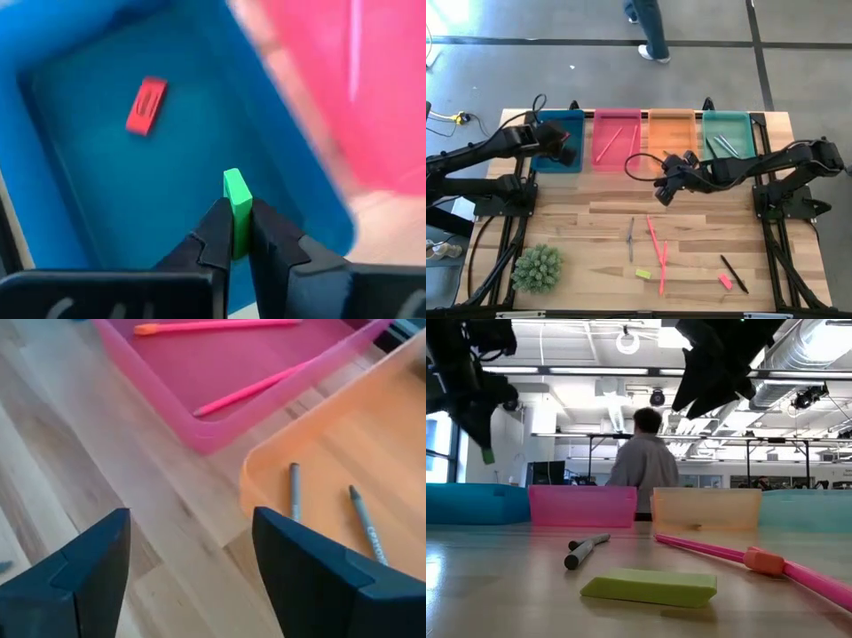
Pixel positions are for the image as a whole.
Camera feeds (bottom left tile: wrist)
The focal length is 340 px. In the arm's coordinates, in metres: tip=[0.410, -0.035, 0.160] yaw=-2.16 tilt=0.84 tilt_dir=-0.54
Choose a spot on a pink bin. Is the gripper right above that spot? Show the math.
Pink bin: at (242, 353)
Going straight down, the gripper lands at: (189, 589)
Error right in the image ≈ 0.064 m
Error up in the image ≈ 0.241 m
Image right, in the arm's axes = (cos(yaw), sin(yaw)) = (cos(-2.16), sin(-2.16)) = (-0.556, -0.831)
Image up, in the arm's axes = (-sin(yaw), cos(yaw)) = (0.831, -0.556)
Move = error right × image right + error up × image up = 0.064 × (-0.556, -0.831) + 0.241 × (0.831, -0.556) = (0.165, -0.187) m
New position = tip + move = (0.410, -0.035) + (0.165, -0.187) = (0.575, -0.222) m
Length of the move = √(0.165² + (-0.187)²) = 0.249 m
Lined up (within 0.02 m)? 0.249 ≥ 0.02, so no
